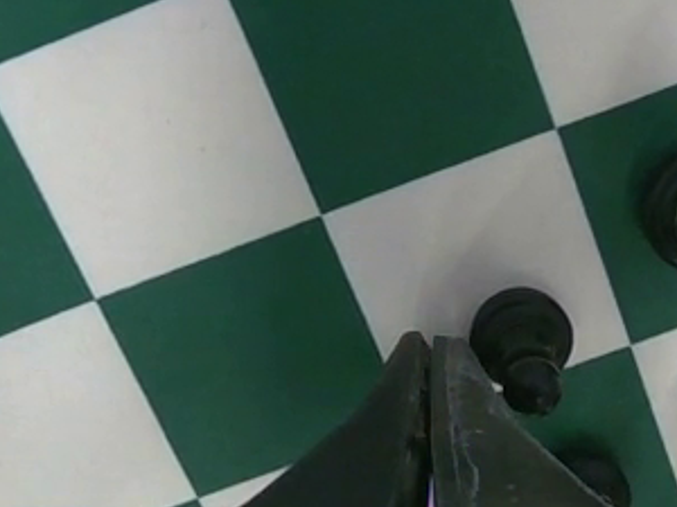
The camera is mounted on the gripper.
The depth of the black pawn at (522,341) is 14.3 cm.
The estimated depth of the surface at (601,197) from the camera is 14.3 cm.
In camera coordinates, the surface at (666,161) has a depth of 14.0 cm.
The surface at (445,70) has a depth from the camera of 13.9 cm.
